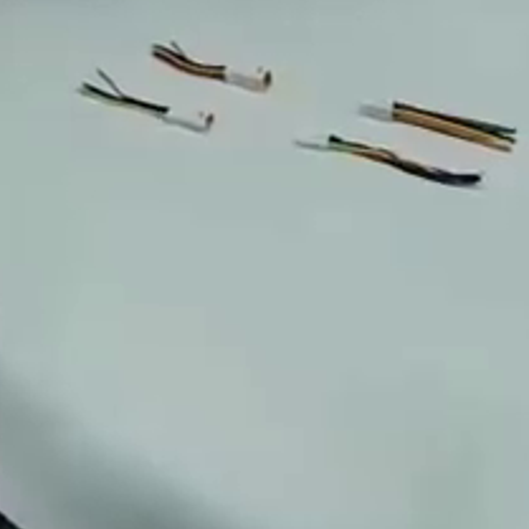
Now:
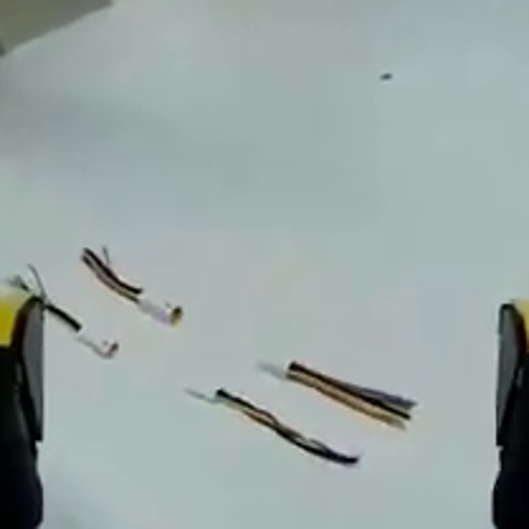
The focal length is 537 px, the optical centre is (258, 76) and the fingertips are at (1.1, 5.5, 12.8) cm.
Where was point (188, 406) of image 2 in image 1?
[298, 156]
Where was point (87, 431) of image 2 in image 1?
[192, 202]
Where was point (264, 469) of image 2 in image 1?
[387, 199]
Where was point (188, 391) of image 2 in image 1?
[297, 142]
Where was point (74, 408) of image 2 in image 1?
[180, 183]
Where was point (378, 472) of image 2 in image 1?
[500, 190]
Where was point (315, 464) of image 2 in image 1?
[437, 188]
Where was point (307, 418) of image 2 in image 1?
[422, 151]
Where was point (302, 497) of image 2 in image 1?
[429, 220]
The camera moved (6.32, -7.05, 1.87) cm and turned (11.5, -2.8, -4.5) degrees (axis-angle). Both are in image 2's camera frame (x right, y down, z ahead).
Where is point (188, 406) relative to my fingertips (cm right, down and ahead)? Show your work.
Match in image 1: (298, 156)
Lens distortion: too large to triangulate
Estimated depth ~ 22.9 cm
Right of the camera ~ -3.5 cm
Down from the camera ~ 16.4 cm
Offset = (right, down, depth) - fingertips = (-3.5, 16.4, 22.9) - (1.1, 5.5, 12.8) = (-4.6, 10.9, 10.1) cm
Would the fingertips close on that exact spot? no
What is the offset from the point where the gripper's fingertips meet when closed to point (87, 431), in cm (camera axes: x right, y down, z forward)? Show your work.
Match in image 1: (192, 202)
Lens distortion: too large to triangulate
Estimated depth ~ 21.4 cm
Right of the camera ~ -8.5 cm
Down from the camera ~ 17.7 cm
Offset = (right, down, depth) - fingertips = (-8.5, 17.7, 21.4) - (1.1, 5.5, 12.8) = (-9.6, 12.2, 8.6) cm
Would the fingertips close on that exact spot? no
